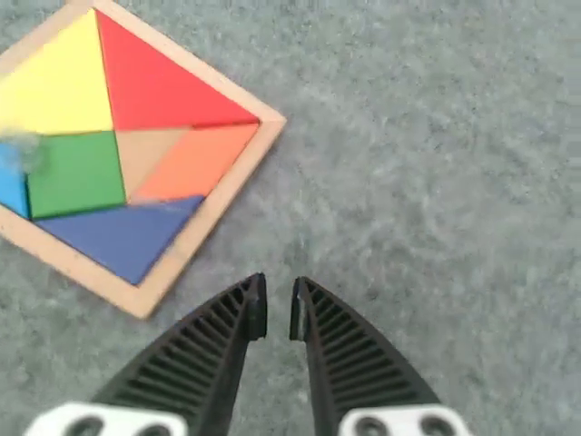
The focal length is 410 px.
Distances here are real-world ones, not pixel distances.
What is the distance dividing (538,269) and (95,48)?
261 millimetres

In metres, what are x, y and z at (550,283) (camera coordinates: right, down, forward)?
(0.147, 0.039, 0.229)

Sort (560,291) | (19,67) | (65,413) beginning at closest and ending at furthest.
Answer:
(65,413), (19,67), (560,291)

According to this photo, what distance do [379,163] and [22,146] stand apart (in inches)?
6.80

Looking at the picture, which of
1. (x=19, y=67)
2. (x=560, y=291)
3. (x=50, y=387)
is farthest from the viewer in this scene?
(x=560, y=291)

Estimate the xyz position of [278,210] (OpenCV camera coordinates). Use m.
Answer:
(-0.004, -0.001, 0.206)

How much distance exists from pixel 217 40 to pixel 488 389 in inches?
9.14

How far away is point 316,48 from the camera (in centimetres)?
25.0

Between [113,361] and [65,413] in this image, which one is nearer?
[65,413]

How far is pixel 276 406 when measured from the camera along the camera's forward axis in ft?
0.576

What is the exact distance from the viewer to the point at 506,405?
0.200 meters

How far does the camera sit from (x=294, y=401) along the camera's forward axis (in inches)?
7.00

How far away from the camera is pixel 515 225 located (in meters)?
0.236

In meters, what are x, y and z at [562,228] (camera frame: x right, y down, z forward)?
(0.163, 0.009, 0.243)

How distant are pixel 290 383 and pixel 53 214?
0.123 metres

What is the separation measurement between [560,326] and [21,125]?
0.284 meters

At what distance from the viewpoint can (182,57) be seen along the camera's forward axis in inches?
8.39

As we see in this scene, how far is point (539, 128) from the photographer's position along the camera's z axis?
26.5cm

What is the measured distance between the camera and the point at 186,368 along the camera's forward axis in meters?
0.088

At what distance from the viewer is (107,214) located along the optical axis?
17.6 cm

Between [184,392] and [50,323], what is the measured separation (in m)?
0.114

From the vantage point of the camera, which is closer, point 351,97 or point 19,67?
point 19,67

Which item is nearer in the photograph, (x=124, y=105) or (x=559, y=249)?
(x=124, y=105)
